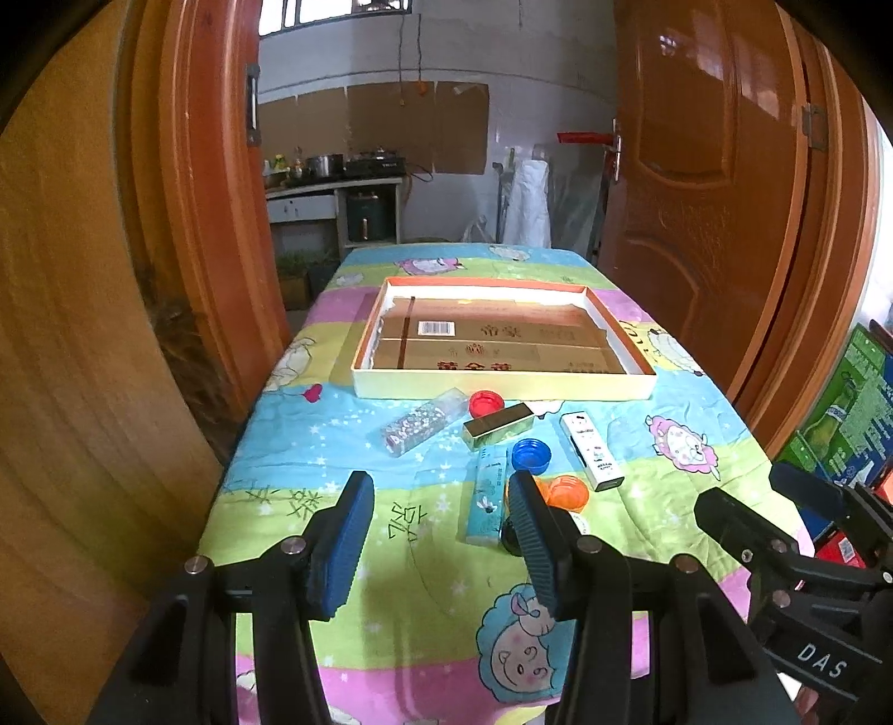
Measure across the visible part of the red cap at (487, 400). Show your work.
True span ≈ 3.1 cm
Edge pixels: (468, 407), (501, 396)
Span in the image = √((501 − 468)² + (407 − 396)²) = 35 px
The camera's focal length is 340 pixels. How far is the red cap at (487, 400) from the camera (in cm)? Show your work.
Depth = focal length × true span ÷ span in the image = 340 × 3.1 ÷ 35 = 30.1 cm
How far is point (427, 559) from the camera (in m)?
0.196
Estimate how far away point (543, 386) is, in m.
0.303
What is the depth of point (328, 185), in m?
1.437
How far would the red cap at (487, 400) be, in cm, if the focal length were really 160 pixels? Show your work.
Depth = focal length × true span ÷ span in the image = 160 × 3.1 ÷ 35 = 14.2 cm
